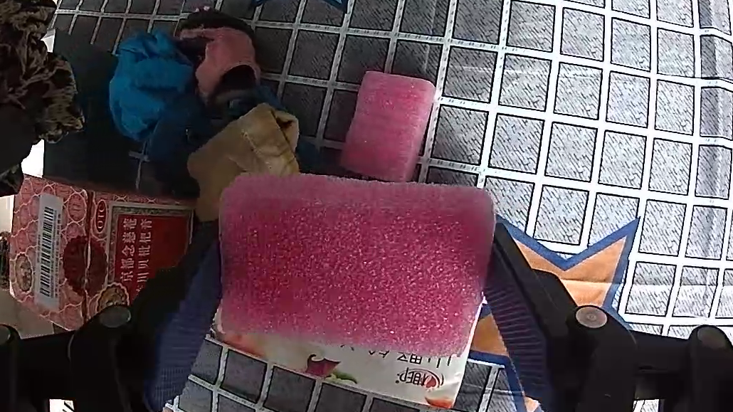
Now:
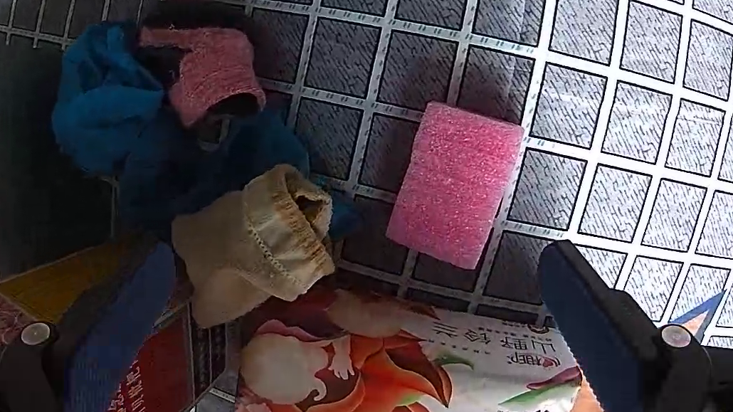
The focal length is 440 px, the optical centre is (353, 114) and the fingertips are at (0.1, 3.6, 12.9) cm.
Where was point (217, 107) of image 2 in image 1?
[227, 77]
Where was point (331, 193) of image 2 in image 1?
[303, 140]
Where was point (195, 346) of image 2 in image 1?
[194, 234]
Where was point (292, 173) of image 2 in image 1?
[272, 110]
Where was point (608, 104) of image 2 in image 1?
[499, 70]
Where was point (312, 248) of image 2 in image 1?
[283, 147]
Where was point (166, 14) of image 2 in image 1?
[197, 22]
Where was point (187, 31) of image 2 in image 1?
[211, 29]
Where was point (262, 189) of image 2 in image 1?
[251, 114]
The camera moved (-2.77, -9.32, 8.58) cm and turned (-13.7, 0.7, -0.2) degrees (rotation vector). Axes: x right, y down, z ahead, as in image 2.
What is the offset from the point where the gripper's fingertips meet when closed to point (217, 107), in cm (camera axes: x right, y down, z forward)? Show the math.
Same point in image 1: (227, 77)
Lens distortion: small
With the camera's turn undone = (227, 77) rotated by (13.7, -0.7, 0.2) degrees = (215, -34)
Parallax in y = -34 - 107 = -141 px
Pixels from centre = -34 - 114 = -148 px
Depth = (focal length * move down - pixels from centre * move ahead) / parallax = (440 * (-9.32) - (-148) * 8.58) / (-141) = (-4100.8 - (-1269.84)) / (-141) = -2830.96 / (-141) = 20.1 cm
Right of the camera ≈ -6.4 cm
Down from the camera ≈ -0.4 cm
Offset = (right, down, depth) - fingertips = (-6.4, -0.4, 20.1) - (0.1, 3.6, 12.9) = (-6.5, -4.0, 7.2) cm
If I closed now, would that point be between the fingertips? no
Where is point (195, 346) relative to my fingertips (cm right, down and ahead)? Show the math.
Same point in image 1: (194, 234)
Lens distortion: too large to triangulate
Depth ≈ 18.2 cm
Right of the camera ≈ -7.7 cm
Down from the camera ≈ 11.3 cm
Offset = (right, down, depth) - fingertips = (-7.7, 11.3, 18.2) - (0.1, 3.6, 12.9) = (-7.8, 7.7, 5.3) cm
If I closed now, would that point be between the fingertips? no
